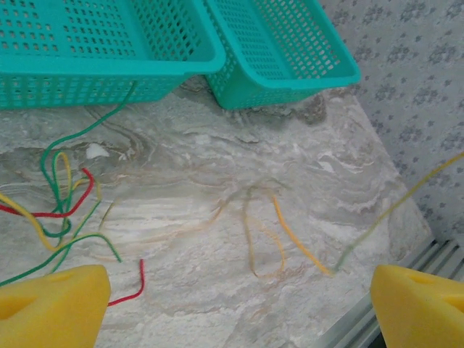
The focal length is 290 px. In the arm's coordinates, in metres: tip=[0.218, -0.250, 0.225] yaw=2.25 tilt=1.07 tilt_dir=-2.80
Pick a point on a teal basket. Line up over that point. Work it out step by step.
Teal basket: at (48, 69)
Spot straight below the gripper: (118, 317)
Offset right in the image ≈ -0.098 m
Offset up in the image ≈ 0.148 m
Image right, in the arm's axes = (cos(yaw), sin(yaw)) = (cos(2.25), sin(2.25)) = (-0.628, 0.778)
Image up, in the arm's axes = (-sin(yaw), cos(yaw)) = (-0.778, -0.628)
Move = offset right * image right + offset up * image up = -0.098 * (-0.628, 0.778) + 0.148 * (-0.778, -0.628) = (-0.054, -0.169) m
New position = tip + move = (0.218, -0.250) + (-0.054, -0.169) = (0.164, -0.419) m
Length of the move = sqrt((-0.054)^2 + (-0.169)^2) = 0.177 m
Lined up to begin with (within 0.02 m)? 0.177 >= 0.02, so no
